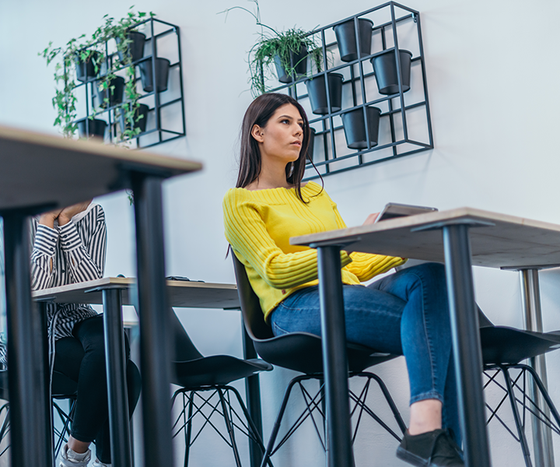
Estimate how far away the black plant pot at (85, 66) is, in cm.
367.0
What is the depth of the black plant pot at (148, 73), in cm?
344.3
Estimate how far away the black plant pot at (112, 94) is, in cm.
354.5
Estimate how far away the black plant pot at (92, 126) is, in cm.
359.2
